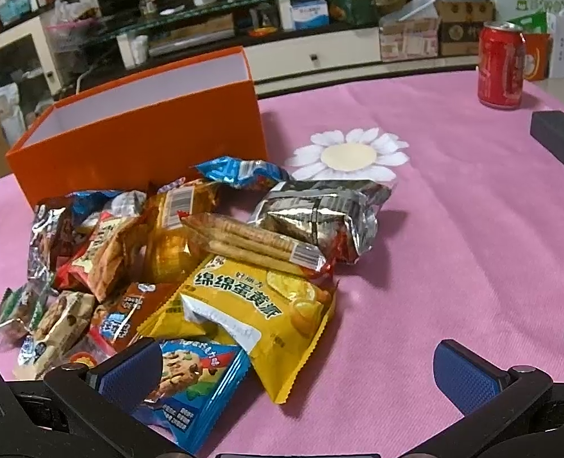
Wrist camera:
red can (x, y): 501,63
closest between the spot at 174,121 and the spot at 219,431: the spot at 219,431
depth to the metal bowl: no metal bowl in this image
orange box (x, y): 147,139
the yellow packet at 262,313 depth (from camera): 240 millimetres
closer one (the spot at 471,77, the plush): not visible
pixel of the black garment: not in view
